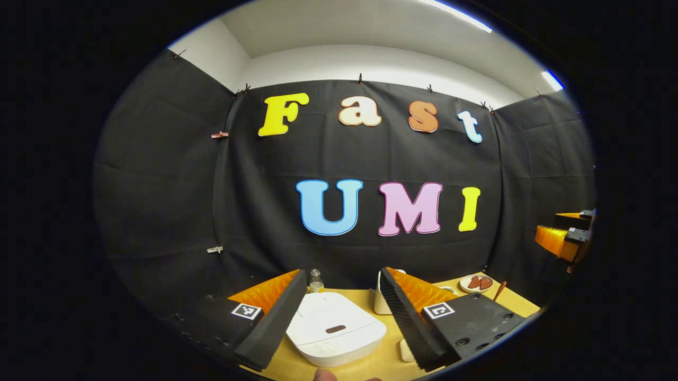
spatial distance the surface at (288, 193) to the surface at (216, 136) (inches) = 24
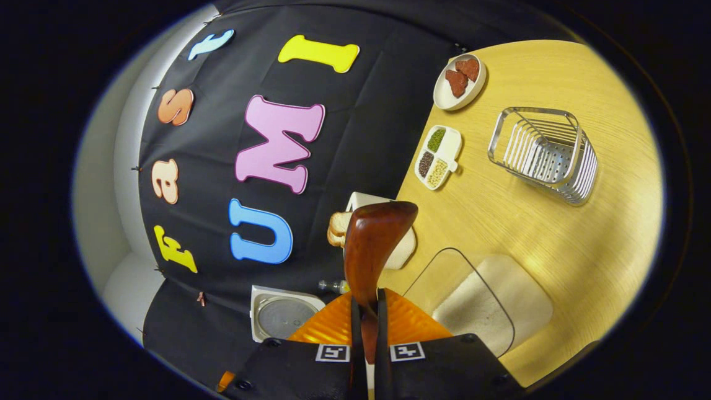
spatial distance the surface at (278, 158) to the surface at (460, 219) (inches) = 25
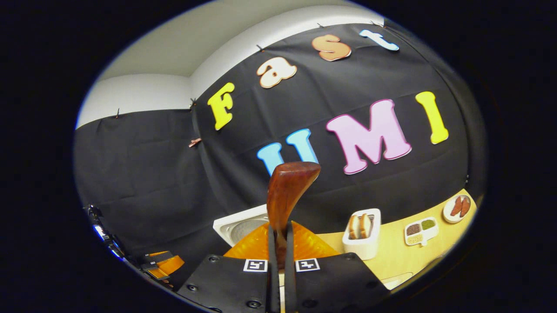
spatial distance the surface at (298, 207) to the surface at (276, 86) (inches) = 32
